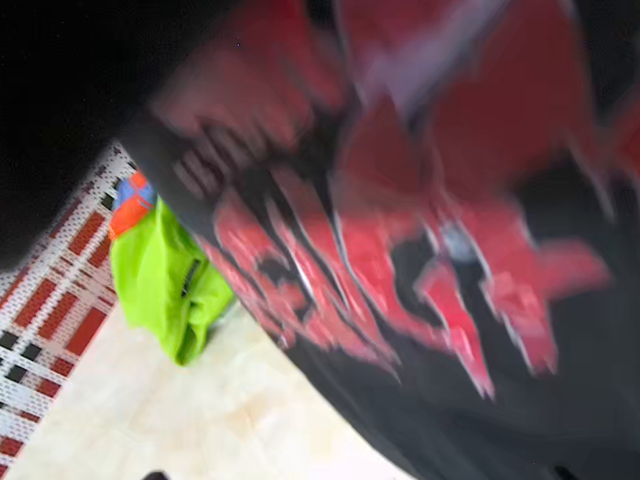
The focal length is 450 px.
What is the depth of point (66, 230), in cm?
68.1
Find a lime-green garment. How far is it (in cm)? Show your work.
Position in the image: (175, 294)
Edges: (122, 233), (207, 340)
Size in the image = √((207 − 122)² + (340 − 233)²) = 137 px
Physical size ≈ 15.3 cm
Depth = focal length × physical size / size in the image = 450 × 15.3 / 137 = 50.3 cm
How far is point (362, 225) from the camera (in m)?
0.10
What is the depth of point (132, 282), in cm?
50.6
